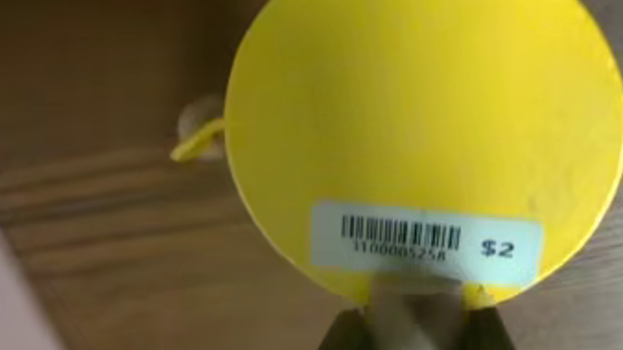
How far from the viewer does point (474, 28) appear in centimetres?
7.3

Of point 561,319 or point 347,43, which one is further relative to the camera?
point 561,319

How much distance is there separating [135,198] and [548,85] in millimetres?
137

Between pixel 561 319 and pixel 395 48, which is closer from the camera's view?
pixel 395 48

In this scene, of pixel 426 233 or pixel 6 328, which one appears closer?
pixel 426 233

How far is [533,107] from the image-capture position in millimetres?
74

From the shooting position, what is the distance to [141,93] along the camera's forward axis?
16.8cm

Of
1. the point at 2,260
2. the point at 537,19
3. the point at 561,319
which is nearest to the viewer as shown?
the point at 537,19

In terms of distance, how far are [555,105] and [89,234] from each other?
0.505ft

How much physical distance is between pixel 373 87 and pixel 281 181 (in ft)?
0.060

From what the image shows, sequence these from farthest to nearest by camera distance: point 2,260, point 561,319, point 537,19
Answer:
1. point 2,260
2. point 561,319
3. point 537,19

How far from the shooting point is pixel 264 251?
182 mm

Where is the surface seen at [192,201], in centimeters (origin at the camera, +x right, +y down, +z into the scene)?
(-3.3, 0.7, 17.9)

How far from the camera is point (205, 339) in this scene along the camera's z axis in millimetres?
199

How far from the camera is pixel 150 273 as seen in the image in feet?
0.631

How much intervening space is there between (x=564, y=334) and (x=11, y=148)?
0.171 meters

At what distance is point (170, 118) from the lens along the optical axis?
17.0cm

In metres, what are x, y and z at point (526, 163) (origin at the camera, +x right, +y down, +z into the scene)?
(0.028, -0.002, 0.075)

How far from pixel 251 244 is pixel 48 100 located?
0.069m

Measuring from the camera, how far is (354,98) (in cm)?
7.9

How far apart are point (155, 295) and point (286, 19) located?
0.137 m

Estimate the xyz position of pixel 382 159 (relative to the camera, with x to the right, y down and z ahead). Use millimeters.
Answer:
(10, -2, 80)

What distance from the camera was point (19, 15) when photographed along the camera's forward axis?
6.52 inches
